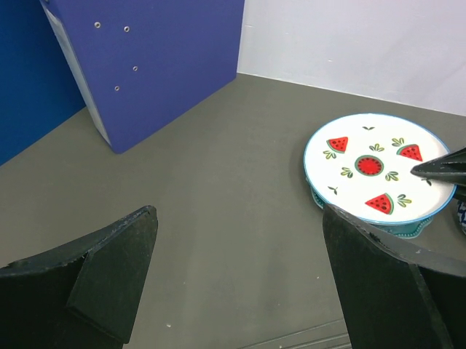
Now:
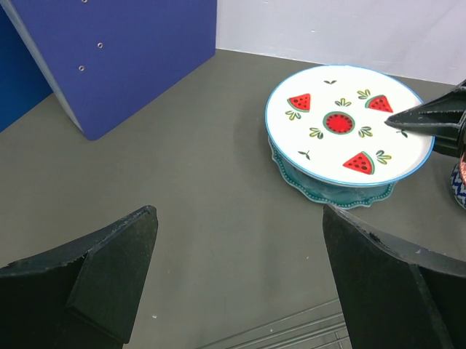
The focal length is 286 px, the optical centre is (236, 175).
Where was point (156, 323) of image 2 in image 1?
[170, 331]
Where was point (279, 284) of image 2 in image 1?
[289, 301]
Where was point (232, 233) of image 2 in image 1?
[246, 249]
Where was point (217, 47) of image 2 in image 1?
[238, 71]
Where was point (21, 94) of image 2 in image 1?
[57, 107]
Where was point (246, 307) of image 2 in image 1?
[257, 321]
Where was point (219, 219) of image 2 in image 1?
[234, 235]
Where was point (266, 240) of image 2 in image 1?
[278, 257]
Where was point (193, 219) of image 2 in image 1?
[209, 233]
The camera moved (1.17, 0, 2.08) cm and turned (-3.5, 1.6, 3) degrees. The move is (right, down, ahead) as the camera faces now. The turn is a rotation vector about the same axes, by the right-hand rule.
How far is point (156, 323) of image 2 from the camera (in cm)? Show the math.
Same point in image 1: (170, 331)
Lens distortion: small
Without the rotation = (170, 331) rotated by (3.5, -1.6, -3) degrees = (171, 313)
Parallax in x = 171 - 156 = 15 px
Pixels from centre = 171 - 236 = -65 px
Depth = (focal length * move right - pixels from centre * move ahead) / parallax = (286 * 1.17 - (-65) * 2.08) / 15 = (334.62 - (-135.2)) / 15 = 469.82 / 15 = 31.3 cm
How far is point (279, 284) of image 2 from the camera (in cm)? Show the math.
Same point in image 1: (289, 301)
Lens distortion: small
Without the rotation = (289, 301) rotated by (3.5, -1.6, -3) degrees = (285, 277)
Parallax in y = 277 - 284 = -7 px, too small to triangulate
Depth by eye ≈ 34.0 cm
